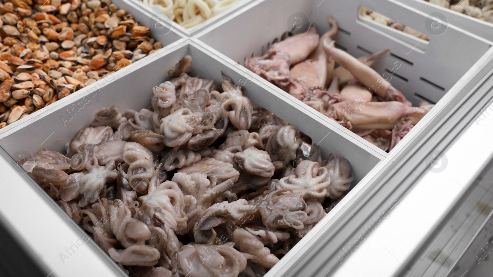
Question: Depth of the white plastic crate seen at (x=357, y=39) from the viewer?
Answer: approx. 75 centimetres

